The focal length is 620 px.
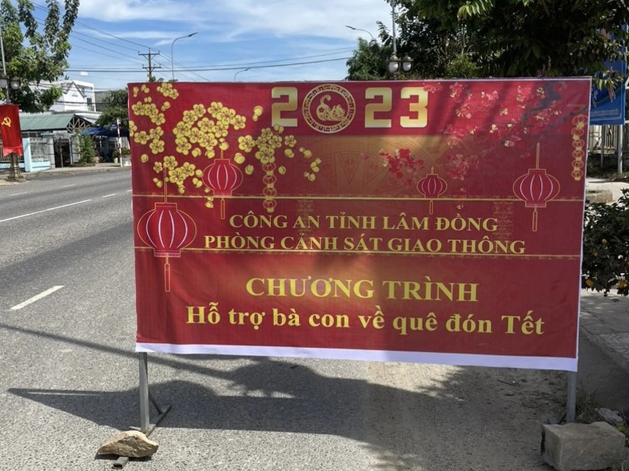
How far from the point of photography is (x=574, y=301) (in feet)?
10.9

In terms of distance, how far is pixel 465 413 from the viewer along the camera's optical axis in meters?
3.93

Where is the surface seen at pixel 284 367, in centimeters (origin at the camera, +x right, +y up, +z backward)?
(-23, -102, -477)

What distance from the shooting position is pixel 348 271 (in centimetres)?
346

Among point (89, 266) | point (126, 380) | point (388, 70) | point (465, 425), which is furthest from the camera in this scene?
point (388, 70)

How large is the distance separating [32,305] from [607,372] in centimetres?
547

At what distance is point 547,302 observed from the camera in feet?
11.0

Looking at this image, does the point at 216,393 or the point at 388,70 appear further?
the point at 388,70

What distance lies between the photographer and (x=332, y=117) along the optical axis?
130 inches

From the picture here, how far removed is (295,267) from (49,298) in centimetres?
437

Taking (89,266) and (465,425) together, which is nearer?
(465,425)

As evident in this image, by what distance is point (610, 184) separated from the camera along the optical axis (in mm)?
18618

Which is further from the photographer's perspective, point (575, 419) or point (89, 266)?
point (89, 266)

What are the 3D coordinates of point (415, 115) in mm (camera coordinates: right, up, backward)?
(527, 629, -3248)

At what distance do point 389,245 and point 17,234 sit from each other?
9.89 meters

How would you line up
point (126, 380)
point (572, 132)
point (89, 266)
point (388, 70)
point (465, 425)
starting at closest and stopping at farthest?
1. point (572, 132)
2. point (465, 425)
3. point (126, 380)
4. point (89, 266)
5. point (388, 70)

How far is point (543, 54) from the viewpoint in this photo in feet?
16.4

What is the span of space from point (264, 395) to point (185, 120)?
6.44 feet

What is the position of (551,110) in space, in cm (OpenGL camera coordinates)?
(120, 64, -317)

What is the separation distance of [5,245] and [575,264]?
943 centimetres

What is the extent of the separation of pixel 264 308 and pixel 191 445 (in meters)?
0.89

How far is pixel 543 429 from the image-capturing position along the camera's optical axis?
3.33 m

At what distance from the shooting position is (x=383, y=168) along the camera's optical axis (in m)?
3.34
